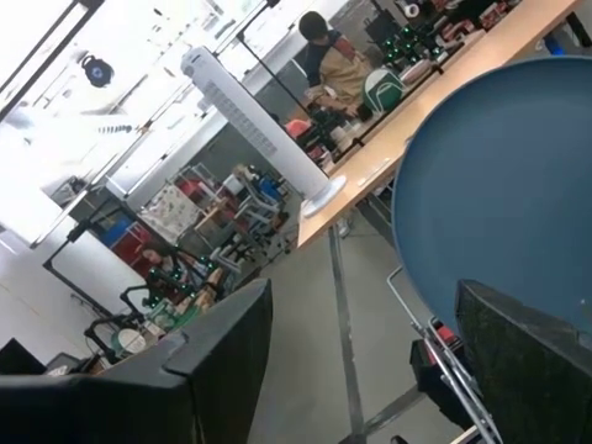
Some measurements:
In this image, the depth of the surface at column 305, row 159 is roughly 1.93 meters.
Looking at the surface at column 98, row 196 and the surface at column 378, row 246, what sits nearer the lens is the surface at column 378, row 246.
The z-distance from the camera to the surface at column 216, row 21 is 3.78 meters.
